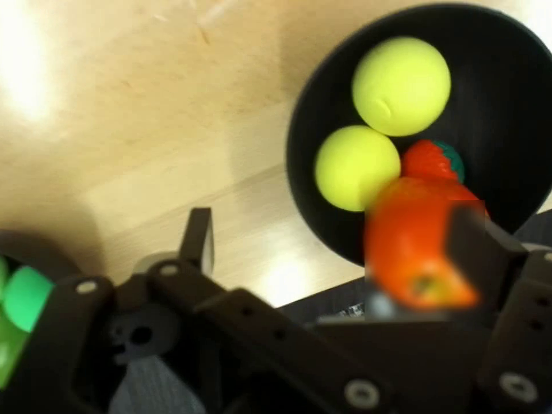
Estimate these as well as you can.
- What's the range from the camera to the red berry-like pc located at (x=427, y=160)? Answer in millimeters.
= 288
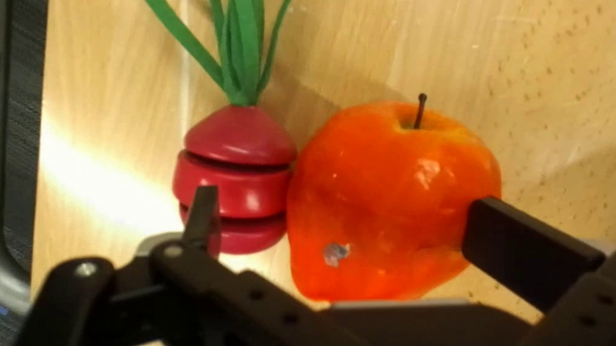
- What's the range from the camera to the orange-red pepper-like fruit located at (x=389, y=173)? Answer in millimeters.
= 145
